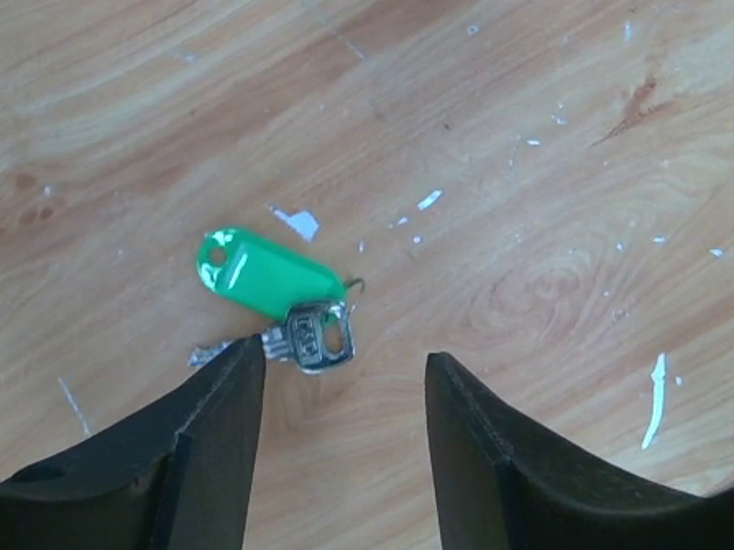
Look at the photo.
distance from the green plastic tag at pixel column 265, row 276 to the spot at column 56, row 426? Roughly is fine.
8 cm
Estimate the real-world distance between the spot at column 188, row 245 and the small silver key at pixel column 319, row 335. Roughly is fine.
5 cm
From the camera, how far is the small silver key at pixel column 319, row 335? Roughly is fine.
20 cm
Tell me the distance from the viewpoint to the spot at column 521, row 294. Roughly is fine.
21 cm
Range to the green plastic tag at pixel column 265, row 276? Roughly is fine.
20 cm
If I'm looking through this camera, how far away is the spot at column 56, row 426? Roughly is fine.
20 cm
